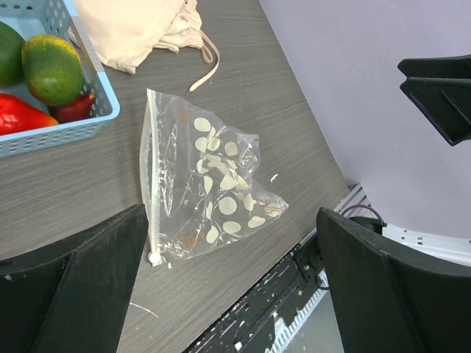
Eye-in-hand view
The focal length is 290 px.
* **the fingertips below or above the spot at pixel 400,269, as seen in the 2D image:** above
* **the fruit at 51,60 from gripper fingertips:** 11.6 inches
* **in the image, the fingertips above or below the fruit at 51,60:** below
